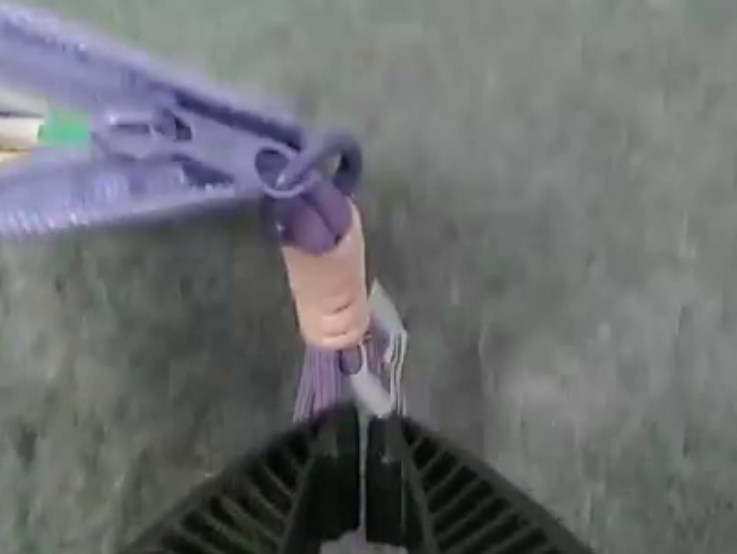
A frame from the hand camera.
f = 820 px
**Question:** Please report the distance between the lens and the surface at x=461, y=483. (Unit: millimetres) Return JSON.
**Answer:** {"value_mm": 113}

**Question:** Kindly provide the distance between the surface at x=57, y=454 and the surface at x=461, y=483. (Unit: millimetres) Return JSON.
**Answer:** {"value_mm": 194}

**Question:** Tell me how far into the scene the surface at x=594, y=503 sits, measured from the camera. (Unit: millimetres) Return JSON.
**Answer:** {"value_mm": 249}

**Question:** I need the depth offset of the surface at x=521, y=0 relative to the surface at x=659, y=338, please. (Unit: millimetres) Return JSON.
**Answer:** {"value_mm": 83}

**Question:** Tell me the distance between the surface at x=521, y=0 and the surface at x=673, y=512. (Unit: millimetres) Return JSON.
**Answer:** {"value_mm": 223}

